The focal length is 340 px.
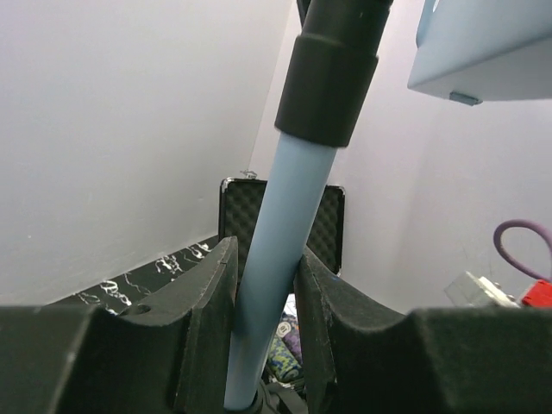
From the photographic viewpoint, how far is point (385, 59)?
66.8cm

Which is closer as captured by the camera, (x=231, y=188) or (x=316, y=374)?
(x=316, y=374)

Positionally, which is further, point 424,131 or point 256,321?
point 424,131

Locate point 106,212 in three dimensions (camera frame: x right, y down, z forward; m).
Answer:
(-0.281, 0.005, 0.579)

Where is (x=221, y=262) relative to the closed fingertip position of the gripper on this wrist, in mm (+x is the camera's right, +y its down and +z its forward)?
(-14, -1, -37)

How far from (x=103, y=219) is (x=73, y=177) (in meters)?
0.101

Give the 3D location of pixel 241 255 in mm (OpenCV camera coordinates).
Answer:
(-55, 88, 649)

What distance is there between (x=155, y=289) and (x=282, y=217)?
58.0 cm

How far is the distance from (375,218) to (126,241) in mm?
517

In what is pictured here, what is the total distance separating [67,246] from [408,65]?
68.9 centimetres

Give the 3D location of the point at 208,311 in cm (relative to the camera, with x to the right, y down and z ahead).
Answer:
(-1.3, 2.2, 7.3)

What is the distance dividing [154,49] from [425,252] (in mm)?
636

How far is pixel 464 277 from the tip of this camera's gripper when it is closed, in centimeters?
18.1

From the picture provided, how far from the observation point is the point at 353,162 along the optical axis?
746 millimetres

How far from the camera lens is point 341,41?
0.314 feet

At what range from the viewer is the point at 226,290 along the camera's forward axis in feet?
0.313

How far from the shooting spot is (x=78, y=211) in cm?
53.1

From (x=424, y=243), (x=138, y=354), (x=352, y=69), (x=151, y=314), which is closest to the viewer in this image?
(x=138, y=354)

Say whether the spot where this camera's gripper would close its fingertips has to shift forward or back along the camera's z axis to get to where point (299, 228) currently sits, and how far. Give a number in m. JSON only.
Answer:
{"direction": "back", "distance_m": 0.030}

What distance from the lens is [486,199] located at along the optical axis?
24.50 inches

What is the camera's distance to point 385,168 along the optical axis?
71.0 centimetres

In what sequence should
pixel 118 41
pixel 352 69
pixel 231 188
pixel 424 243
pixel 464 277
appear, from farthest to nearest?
pixel 424 243
pixel 231 188
pixel 118 41
pixel 464 277
pixel 352 69

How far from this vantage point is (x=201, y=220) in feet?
2.698

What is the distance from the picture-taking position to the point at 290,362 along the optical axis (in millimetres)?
492

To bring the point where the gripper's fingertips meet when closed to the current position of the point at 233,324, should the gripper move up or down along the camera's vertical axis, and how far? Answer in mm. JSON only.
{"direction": "down", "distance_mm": 27}

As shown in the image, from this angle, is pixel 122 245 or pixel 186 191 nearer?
pixel 122 245

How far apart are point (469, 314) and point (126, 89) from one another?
0.580 m
